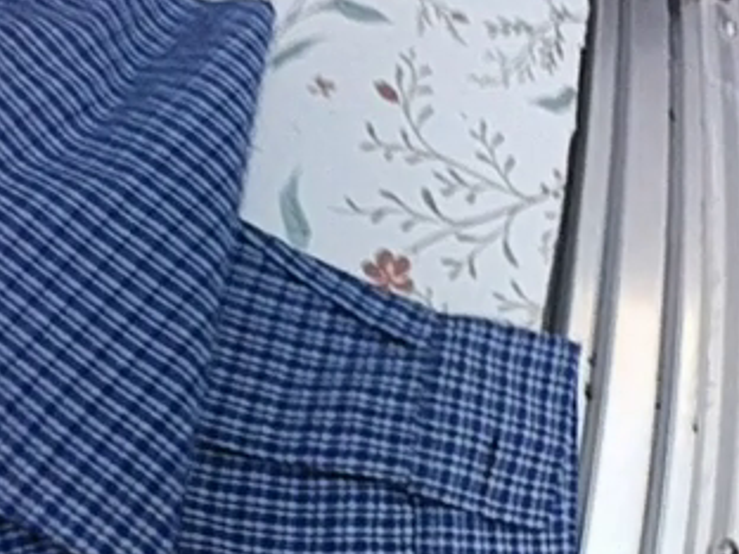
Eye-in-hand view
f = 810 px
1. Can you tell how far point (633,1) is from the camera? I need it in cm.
Around 38.2 centimetres.
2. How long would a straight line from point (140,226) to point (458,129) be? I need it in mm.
Around 134 millimetres.
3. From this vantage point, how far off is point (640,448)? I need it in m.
Around 0.268 metres.
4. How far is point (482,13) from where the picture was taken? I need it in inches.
Around 13.6 inches.
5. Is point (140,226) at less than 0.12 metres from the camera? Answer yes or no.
No.
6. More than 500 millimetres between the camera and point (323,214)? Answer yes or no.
No.
